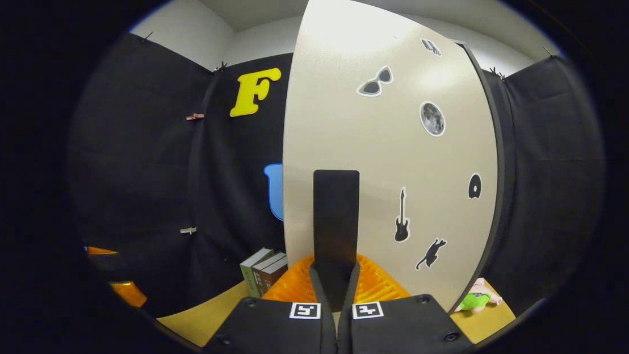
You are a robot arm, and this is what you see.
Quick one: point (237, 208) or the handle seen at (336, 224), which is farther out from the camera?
Point (237, 208).
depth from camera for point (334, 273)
11.1cm.
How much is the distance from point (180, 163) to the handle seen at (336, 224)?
100.4cm.
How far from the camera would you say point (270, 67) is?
78.4cm.
